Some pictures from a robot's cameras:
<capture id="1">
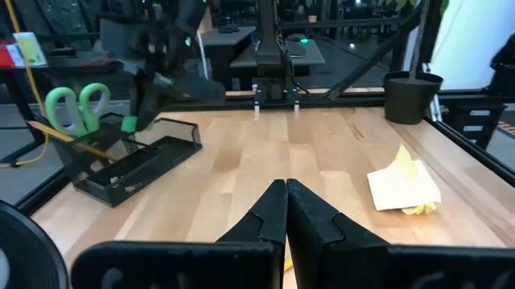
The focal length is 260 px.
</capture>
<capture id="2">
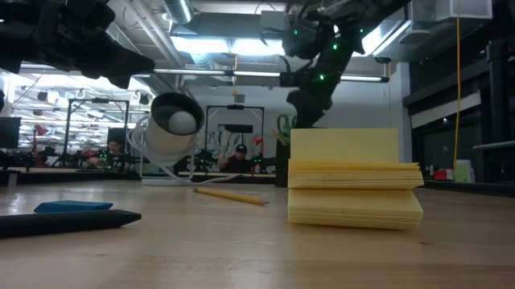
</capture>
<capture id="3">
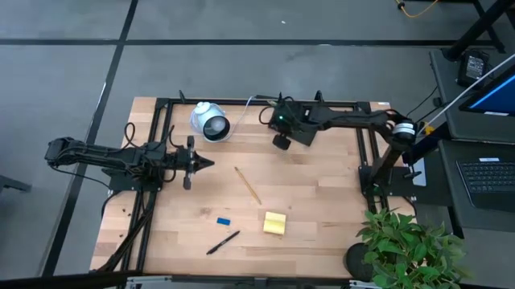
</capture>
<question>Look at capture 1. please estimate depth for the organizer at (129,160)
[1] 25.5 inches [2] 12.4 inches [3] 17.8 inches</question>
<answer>[3] 17.8 inches</answer>
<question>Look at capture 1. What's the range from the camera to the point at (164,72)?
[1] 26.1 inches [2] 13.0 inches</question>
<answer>[2] 13.0 inches</answer>
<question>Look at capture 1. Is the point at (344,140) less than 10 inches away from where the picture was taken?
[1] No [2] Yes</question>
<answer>[1] No</answer>
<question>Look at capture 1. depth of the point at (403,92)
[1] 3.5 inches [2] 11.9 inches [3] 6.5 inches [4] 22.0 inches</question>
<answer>[4] 22.0 inches</answer>
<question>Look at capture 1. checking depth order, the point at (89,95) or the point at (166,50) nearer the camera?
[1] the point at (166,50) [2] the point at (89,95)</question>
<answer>[1] the point at (166,50)</answer>
